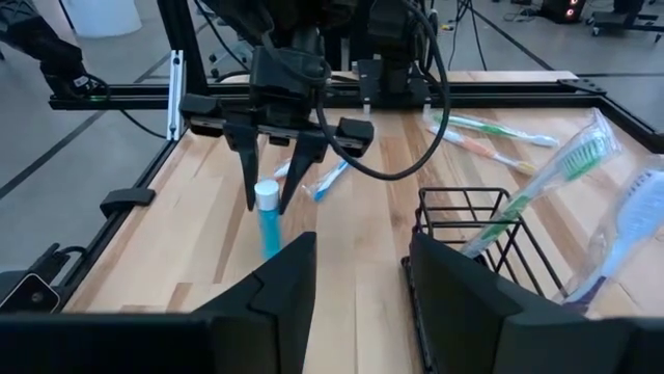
How far left or right of the fingertips is the green-bristled toothbrush at [593, 147], in cm? Round it. Answer in a sentence.
The lateral shift required before the jaws line up with the green-bristled toothbrush at [593, 147] is 13 cm to the right.
How far away is the blue bottle from the hand's fingertips, in cm? Round it. Answer in a sentence.
From the end effector fingertips to the blue bottle it is 21 cm.
How far away along the pointing direction is the green-bristled toothbrush at [593, 147] from the gripper fingertips, in cm? Round it. Answer in a sentence.
Measured along the approach axis, the fingertips are short of the green-bristled toothbrush at [593, 147] by 8 cm.
camera image wise should i go up or down to be aiming at the green-bristled toothbrush at [593, 147]
Answer in a sentence.
To point right at the green-bristled toothbrush at [593, 147], the image-frame shift for the gripper is up.
